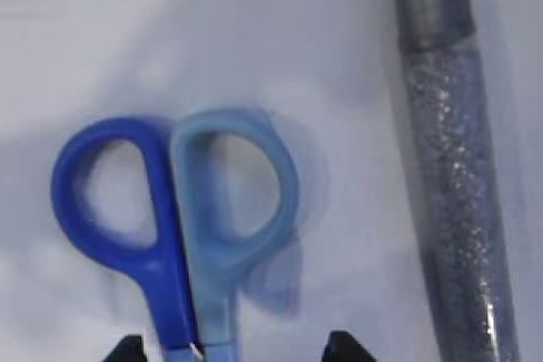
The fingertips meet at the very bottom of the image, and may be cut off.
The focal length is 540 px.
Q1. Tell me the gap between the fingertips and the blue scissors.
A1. Straight-line range from the fingertips to the blue scissors: 0.8in.

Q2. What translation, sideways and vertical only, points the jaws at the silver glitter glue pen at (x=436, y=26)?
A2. The in-plane displacement between the gripper axis and the silver glitter glue pen amounts to 1.5in right and 2.6in up.

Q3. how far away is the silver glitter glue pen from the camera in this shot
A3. The estimated depth of the silver glitter glue pen from the camera is 3.9in.

